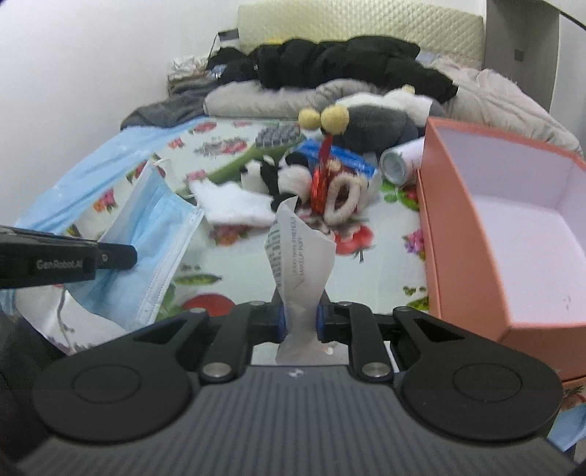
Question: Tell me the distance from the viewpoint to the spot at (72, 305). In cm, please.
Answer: 25.5

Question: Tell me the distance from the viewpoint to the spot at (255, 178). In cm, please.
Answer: 37.5

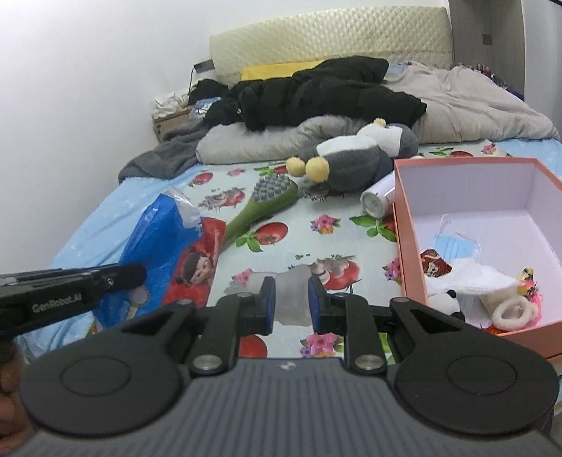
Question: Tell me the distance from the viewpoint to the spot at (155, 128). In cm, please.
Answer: 185.9

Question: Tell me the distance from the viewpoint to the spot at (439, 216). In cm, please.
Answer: 46.8

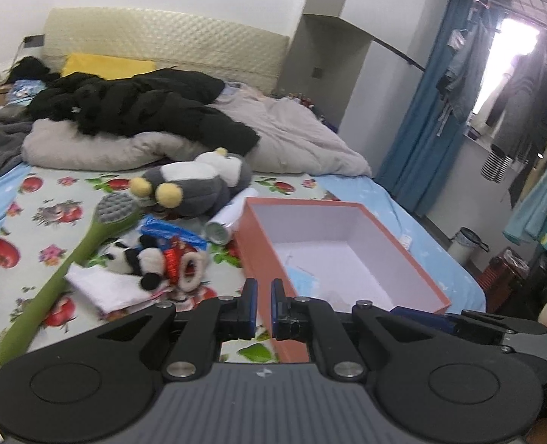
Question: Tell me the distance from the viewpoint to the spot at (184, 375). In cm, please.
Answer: 5.7

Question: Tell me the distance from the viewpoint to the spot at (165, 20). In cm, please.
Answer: 147.6

